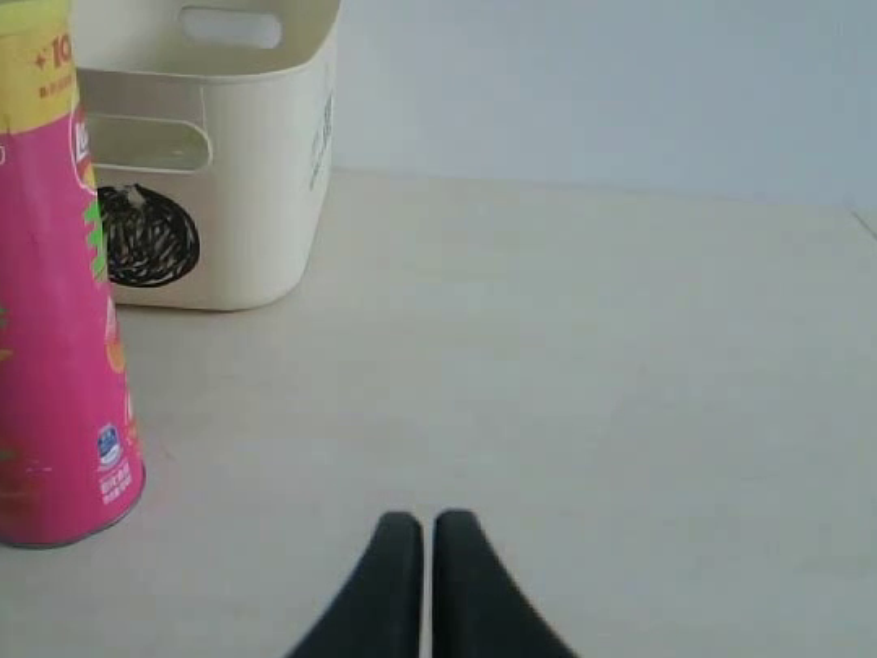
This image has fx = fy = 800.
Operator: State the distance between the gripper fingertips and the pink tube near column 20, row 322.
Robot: Close to 20.5 centimetres.
